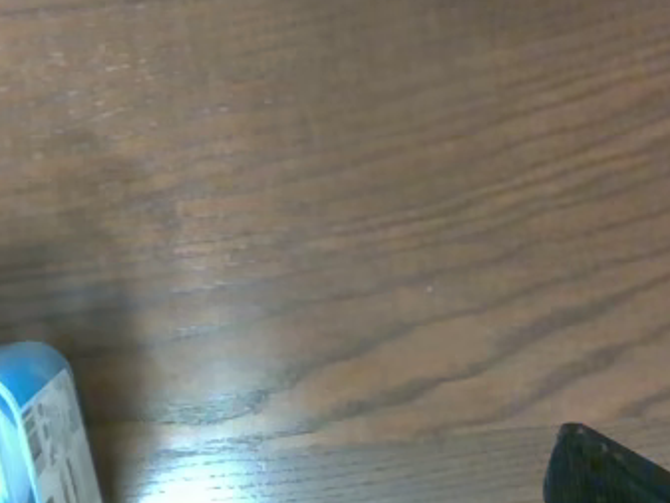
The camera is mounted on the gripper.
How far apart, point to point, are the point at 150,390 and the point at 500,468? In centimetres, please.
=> roughly 14.6 centimetres
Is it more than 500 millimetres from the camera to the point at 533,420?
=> nope
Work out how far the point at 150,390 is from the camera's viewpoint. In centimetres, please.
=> Maybe 26.3 centimetres.
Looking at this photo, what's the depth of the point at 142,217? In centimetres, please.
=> That's 25.6 centimetres.
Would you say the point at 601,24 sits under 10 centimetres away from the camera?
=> nope
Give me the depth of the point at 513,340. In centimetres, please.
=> Looks like 27.2 centimetres.
